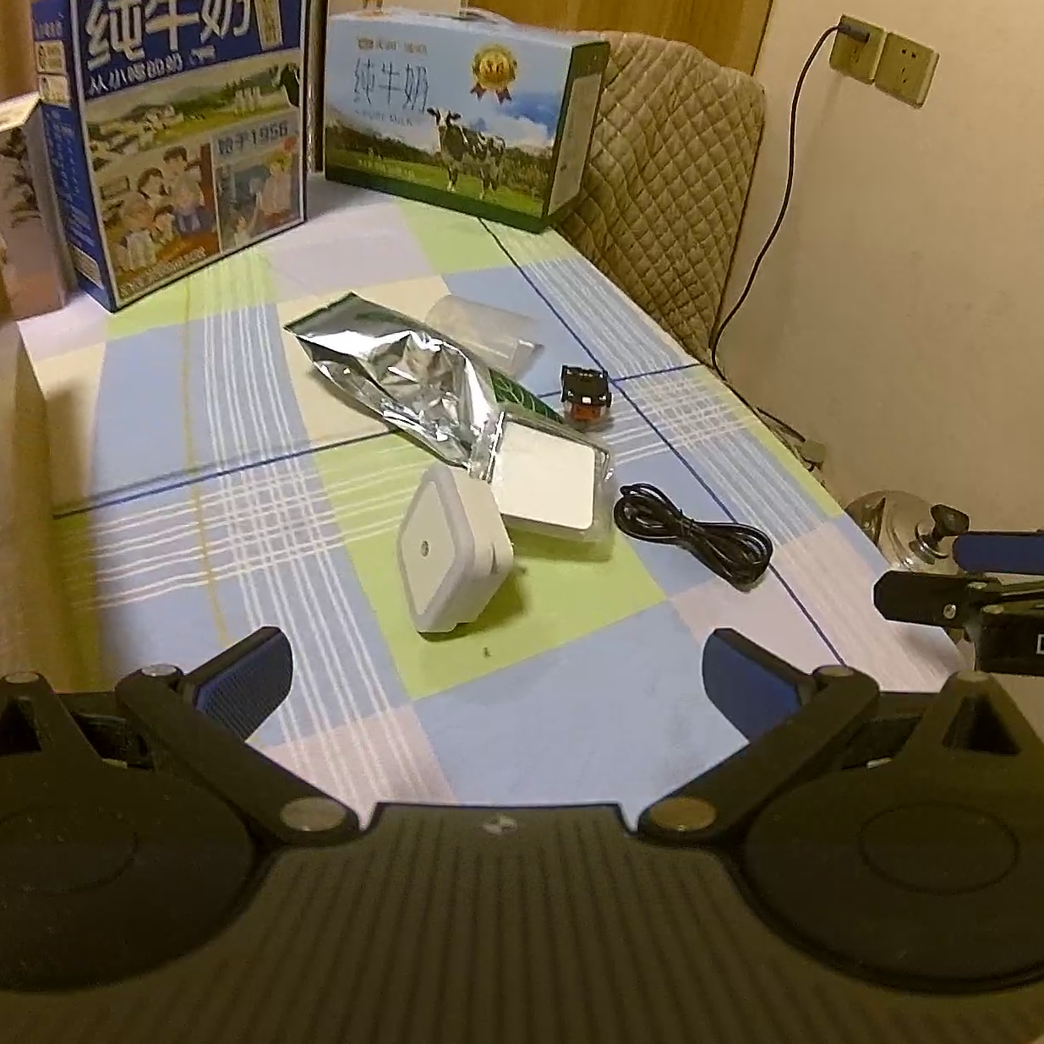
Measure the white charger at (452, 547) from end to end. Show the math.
Actual size ≈ 7.4 cm
Endpoints: (429, 468), (473, 619)
Size in pixels = √((473 - 429)² + (619 - 468)²) = 157 px
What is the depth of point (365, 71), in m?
0.550
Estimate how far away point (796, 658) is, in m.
0.311
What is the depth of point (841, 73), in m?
0.672
